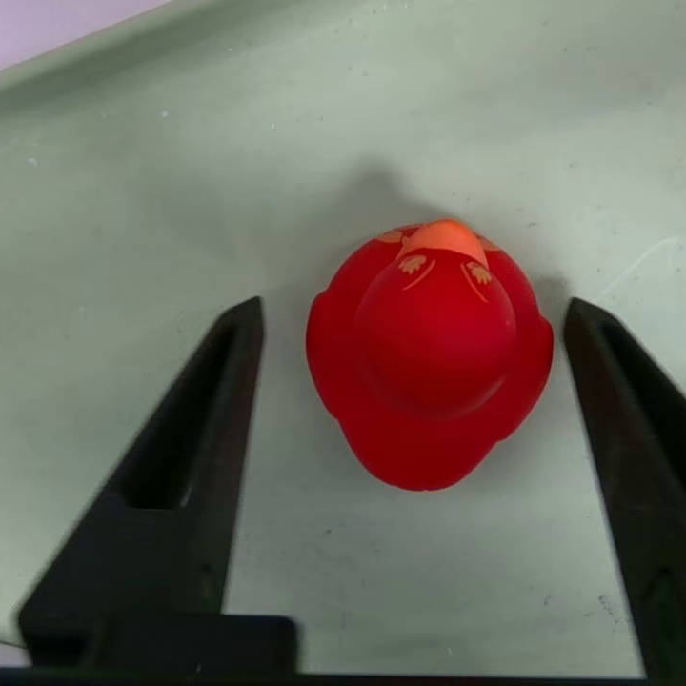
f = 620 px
the red toy at (427,325) span across: 1.7 in.
viewer distance to the red toy at (427,325): 3.7 in.
